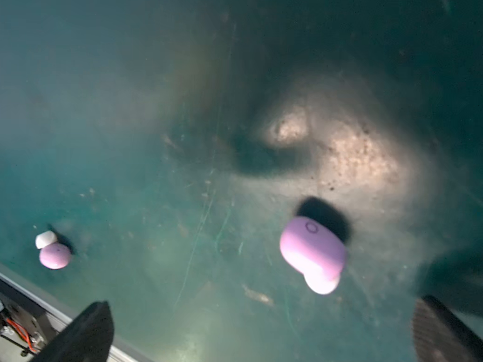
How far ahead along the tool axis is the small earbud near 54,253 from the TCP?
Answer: 9.5 cm.
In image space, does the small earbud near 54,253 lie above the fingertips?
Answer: Yes.
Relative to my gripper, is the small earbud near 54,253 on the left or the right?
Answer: That's left.
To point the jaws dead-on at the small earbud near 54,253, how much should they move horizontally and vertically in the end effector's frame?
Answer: It's 13.5 cm left and 7.1 cm down.
